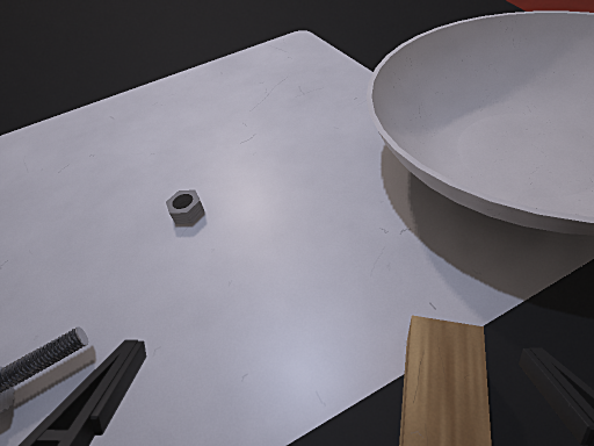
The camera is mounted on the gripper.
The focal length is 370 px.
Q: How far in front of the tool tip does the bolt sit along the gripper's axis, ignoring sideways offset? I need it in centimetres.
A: ~4.7 centimetres
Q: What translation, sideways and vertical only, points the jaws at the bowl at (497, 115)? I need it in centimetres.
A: right 12.2 centimetres; up 4.8 centimetres
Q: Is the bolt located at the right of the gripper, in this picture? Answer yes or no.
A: no
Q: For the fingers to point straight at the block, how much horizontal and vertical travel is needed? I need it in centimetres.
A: right 4.0 centimetres; down 2.7 centimetres
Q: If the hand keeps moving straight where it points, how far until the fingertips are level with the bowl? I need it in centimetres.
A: ~17.6 centimetres
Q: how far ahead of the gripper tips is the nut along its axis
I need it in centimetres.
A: ~14.1 centimetres
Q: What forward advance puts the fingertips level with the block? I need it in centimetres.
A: ~1.6 centimetres
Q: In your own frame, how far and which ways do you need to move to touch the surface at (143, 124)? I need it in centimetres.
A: left 14.2 centimetres; up 3.5 centimetres; forward 23.8 centimetres
